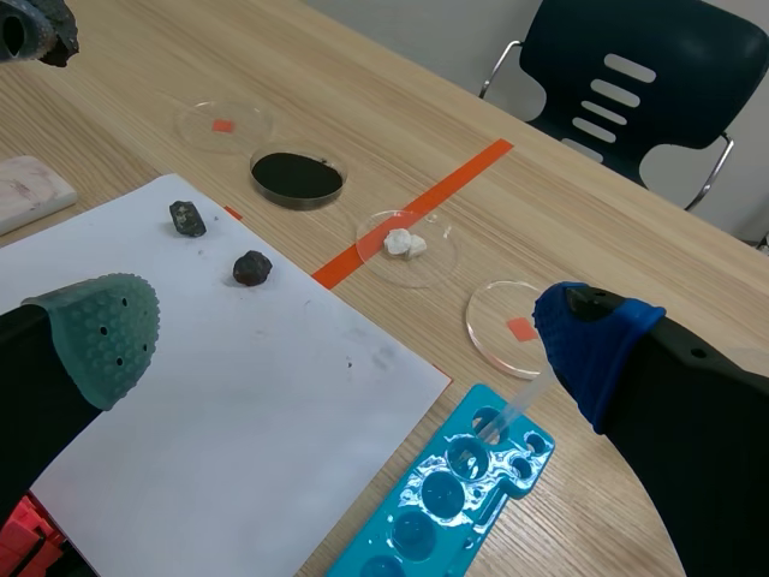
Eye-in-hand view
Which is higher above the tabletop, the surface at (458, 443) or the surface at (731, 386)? the surface at (731, 386)
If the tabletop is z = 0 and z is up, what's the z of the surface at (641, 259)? about 0.0 centimetres
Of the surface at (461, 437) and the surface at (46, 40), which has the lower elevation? the surface at (461, 437)
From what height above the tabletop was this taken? about 28.0 centimetres
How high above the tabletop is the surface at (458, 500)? about 7.0 centimetres
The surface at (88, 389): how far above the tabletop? about 19.1 centimetres
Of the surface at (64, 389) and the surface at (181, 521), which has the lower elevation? the surface at (181, 521)
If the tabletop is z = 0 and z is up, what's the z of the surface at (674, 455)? about 21.4 centimetres
